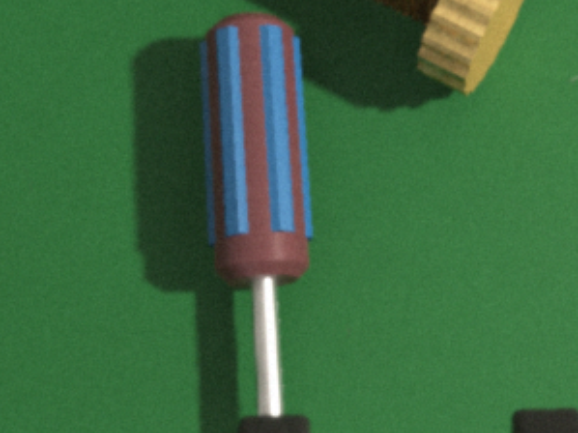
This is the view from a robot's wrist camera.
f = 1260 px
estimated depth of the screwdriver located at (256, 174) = 31.3 cm.
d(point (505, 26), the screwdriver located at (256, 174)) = 7.7 cm.
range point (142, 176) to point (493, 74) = 9.9 cm.
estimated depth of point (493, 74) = 33.6 cm.
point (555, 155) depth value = 32.8 cm.
